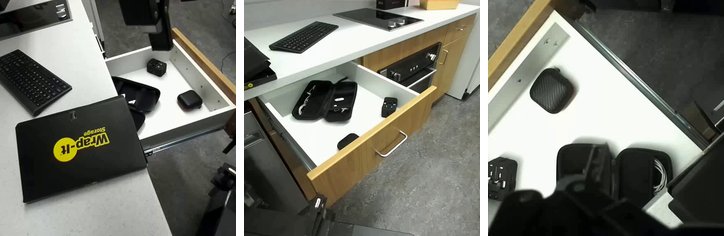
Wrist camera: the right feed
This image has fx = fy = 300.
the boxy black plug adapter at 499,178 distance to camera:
63.4 cm
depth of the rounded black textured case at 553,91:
58.0 cm
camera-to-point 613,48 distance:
127.5 cm
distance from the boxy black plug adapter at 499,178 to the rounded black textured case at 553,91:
21.6 cm
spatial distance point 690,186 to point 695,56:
93.6 cm
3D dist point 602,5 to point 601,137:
76.4 cm
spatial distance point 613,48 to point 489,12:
56.2 cm
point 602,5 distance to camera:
119.2 cm
